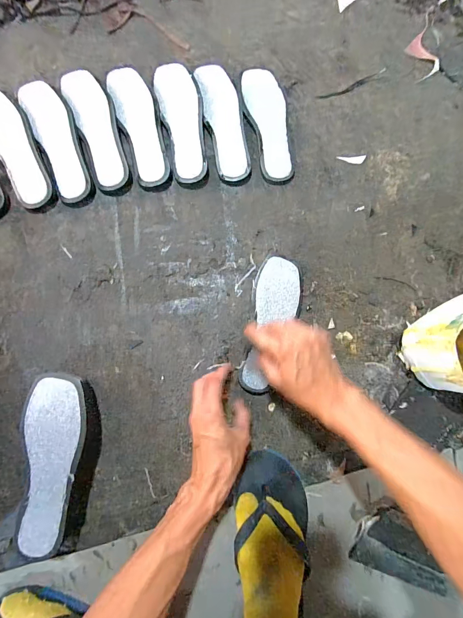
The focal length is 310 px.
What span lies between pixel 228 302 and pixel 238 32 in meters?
0.54

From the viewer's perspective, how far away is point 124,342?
51.3 cm

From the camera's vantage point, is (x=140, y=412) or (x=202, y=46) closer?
(x=140, y=412)

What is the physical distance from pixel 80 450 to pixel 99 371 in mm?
118

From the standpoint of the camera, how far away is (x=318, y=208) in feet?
1.87

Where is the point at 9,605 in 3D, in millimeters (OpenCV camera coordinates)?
(-297, 395, 415)

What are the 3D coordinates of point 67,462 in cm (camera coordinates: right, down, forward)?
(-22.4, 20.9, 42.4)

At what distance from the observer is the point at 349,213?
0.58m

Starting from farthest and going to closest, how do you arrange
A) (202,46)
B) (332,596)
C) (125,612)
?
(202,46), (332,596), (125,612)

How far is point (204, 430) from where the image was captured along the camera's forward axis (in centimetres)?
41.4

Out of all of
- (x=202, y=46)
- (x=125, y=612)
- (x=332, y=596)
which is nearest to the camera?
(x=125, y=612)

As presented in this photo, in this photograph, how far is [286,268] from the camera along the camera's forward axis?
0.53 metres

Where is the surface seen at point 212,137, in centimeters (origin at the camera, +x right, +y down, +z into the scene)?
(-3.4, -31.2, 56.6)

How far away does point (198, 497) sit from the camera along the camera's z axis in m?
0.38

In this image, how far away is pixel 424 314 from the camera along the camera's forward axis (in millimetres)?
553

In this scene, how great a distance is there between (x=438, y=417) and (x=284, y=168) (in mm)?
499

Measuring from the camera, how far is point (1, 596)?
425 mm

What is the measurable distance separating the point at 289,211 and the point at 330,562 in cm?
57.4

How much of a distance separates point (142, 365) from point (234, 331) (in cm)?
16.1

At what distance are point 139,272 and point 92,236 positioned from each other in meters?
0.10

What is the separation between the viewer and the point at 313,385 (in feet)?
1.29

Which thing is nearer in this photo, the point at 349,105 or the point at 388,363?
the point at 388,363

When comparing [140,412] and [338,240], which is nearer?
[140,412]
